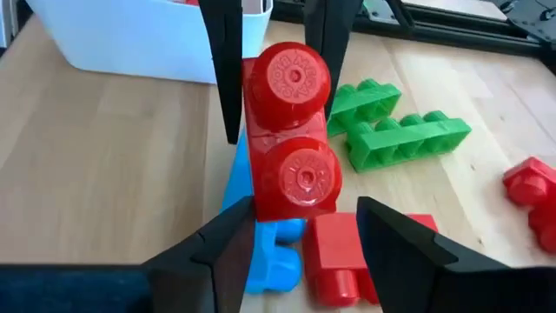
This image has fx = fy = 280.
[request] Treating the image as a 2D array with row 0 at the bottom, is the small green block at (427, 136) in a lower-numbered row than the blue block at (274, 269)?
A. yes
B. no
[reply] B
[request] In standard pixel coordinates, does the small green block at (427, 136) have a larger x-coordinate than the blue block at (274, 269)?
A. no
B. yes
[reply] B
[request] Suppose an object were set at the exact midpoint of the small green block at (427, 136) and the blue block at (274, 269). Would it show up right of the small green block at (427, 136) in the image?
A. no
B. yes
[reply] A
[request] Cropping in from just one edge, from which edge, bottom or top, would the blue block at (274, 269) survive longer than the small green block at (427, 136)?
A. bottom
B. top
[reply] B
